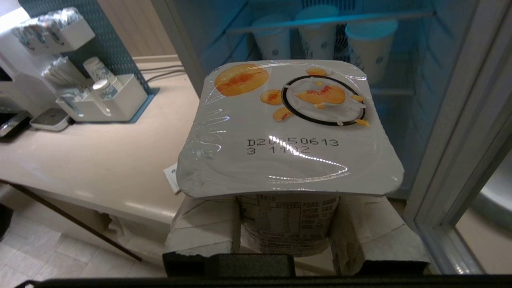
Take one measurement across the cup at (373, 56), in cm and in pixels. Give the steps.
Actual size ~ 9.3 cm
Opposite edges: (371, 22), (375, 82)
Size in the image = sqrt((375 - 371)**2 + (82 - 22)**2) = 60 px
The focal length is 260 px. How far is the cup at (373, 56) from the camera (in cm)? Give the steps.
Depth = focal length * actual size / size in the image = 260 * 9.3 / 60 = 40.3 cm
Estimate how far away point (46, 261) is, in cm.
174.1
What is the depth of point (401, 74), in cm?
44.1
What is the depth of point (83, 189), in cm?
72.8
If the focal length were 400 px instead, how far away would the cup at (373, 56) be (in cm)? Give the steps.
Depth = focal length * actual size / size in the image = 400 * 9.3 / 60 = 62.0 cm
